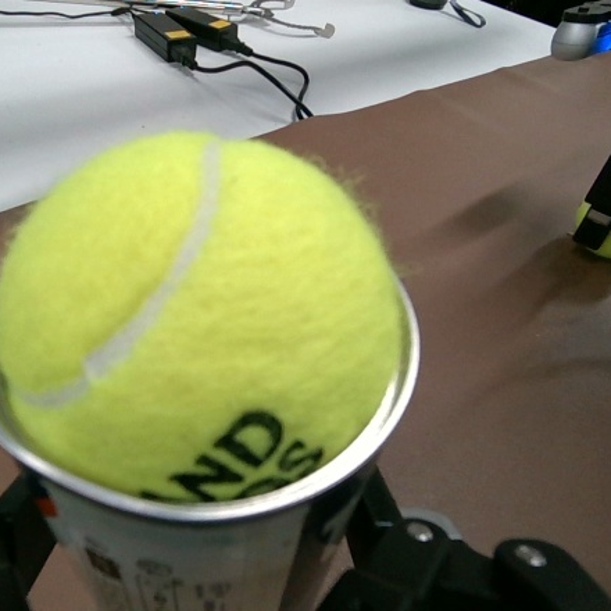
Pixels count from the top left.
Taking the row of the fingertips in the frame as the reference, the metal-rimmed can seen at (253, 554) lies below it.
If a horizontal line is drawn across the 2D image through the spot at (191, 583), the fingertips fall above it.
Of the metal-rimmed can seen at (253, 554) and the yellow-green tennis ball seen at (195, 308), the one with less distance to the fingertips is the metal-rimmed can.
